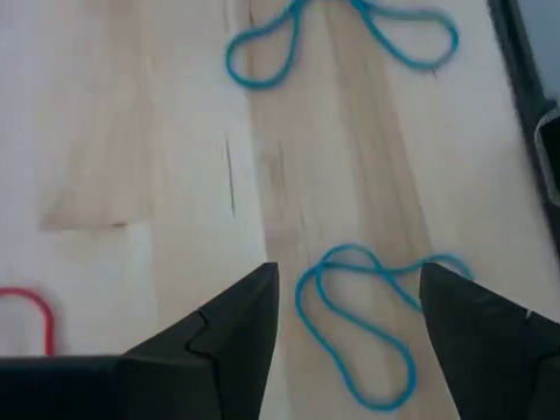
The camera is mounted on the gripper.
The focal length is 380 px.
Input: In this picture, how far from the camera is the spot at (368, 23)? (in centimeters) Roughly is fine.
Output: 19
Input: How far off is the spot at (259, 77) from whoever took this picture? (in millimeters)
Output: 182
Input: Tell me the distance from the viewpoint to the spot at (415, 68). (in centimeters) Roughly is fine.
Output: 19
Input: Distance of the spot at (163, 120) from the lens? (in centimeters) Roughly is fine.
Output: 17
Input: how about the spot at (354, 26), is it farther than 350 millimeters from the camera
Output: nope
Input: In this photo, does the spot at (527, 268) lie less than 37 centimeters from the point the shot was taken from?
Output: yep
